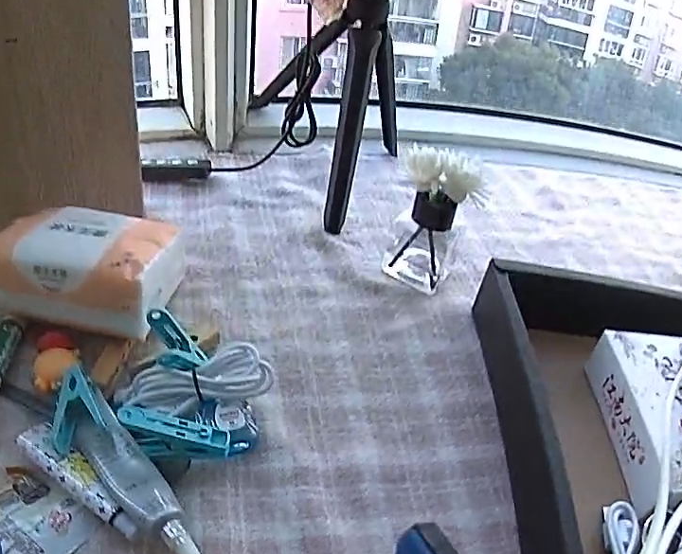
Prompt: From where this photo was taken, how far away is the spot at (518, 203) in millimetres?
Response: Approximately 539 mm.

Prompt: From where this photo was taken, how far away is the spot at (488, 448) in millimetres?
Response: The depth is 322 mm.

Prompt: How far is the spot at (517, 11) from me, looking through this camera in millimetres?
Response: The depth is 573 mm.

Prompt: Compute the norm of the vector from the spot at (488, 448) to the spot at (518, 203). In millimetres, please.
Response: Looks like 287 mm.

Prompt: From this vantage point, how far off is the spot at (595, 543) in millimetres?
Response: The depth is 281 mm.

